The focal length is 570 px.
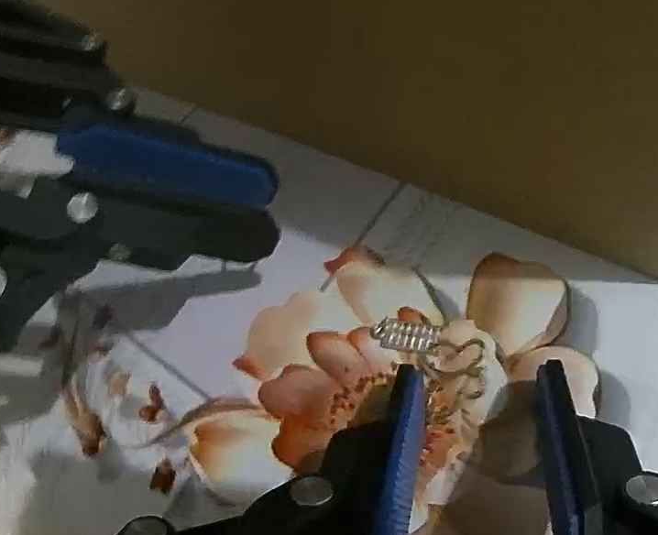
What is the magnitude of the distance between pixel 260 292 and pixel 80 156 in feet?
0.204

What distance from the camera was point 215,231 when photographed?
13.1 centimetres

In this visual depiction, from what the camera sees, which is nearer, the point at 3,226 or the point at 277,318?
the point at 3,226

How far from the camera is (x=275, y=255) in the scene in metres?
0.164

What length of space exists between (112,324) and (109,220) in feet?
0.189

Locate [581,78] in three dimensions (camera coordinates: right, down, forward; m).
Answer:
(0.047, -0.037, 0.096)

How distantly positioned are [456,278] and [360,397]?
40 mm

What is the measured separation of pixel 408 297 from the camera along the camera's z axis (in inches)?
5.71

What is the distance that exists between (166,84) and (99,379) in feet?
0.391

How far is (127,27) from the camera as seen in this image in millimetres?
194

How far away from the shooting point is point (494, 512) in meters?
0.109

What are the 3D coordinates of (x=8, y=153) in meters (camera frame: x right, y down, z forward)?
(-0.161, -0.051, 0.240)

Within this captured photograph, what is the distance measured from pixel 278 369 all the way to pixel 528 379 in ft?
0.204

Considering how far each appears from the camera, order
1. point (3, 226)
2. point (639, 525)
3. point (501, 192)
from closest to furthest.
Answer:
point (639, 525)
point (3, 226)
point (501, 192)

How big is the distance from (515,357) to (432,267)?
34mm

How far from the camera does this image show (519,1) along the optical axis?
0.299ft

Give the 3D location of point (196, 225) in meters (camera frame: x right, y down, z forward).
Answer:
(-0.031, -0.009, 0.128)

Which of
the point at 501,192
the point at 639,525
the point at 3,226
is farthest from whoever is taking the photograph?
the point at 501,192

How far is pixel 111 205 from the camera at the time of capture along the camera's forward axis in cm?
11.8

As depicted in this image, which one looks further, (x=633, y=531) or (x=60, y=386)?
(x=60, y=386)

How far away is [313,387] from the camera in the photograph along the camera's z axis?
0.452ft

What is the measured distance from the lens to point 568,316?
0.427ft

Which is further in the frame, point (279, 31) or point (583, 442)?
point (279, 31)
